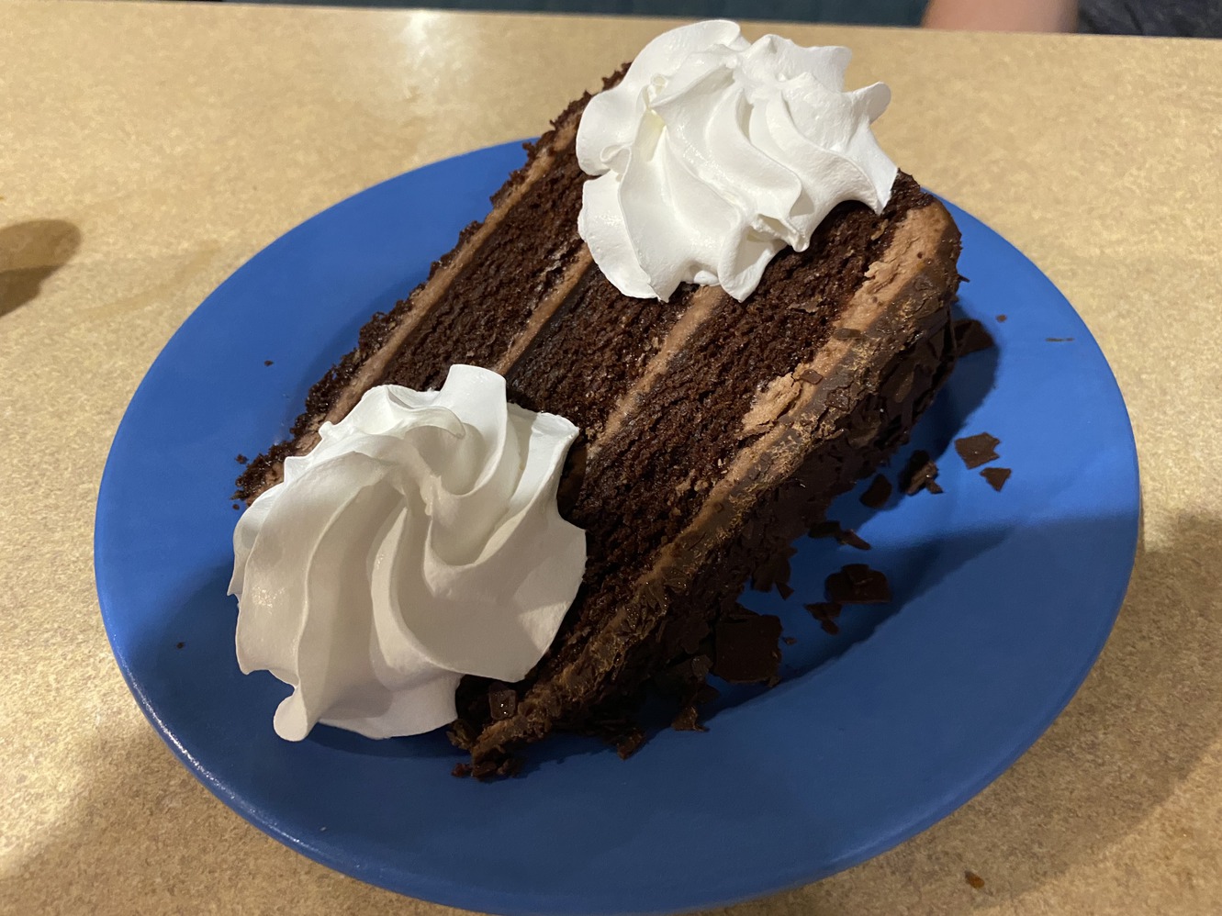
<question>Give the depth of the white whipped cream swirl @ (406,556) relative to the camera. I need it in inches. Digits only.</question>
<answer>7.5</answer>
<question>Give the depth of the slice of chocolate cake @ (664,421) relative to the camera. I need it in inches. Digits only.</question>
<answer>8.5</answer>
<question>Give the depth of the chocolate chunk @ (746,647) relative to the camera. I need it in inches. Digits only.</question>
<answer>8.2</answer>
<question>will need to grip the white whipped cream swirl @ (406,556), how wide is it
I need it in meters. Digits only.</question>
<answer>0.078</answer>
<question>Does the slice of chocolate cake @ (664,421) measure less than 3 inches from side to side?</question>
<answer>No.</answer>
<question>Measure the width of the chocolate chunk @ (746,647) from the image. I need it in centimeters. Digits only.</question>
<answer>1.5</answer>
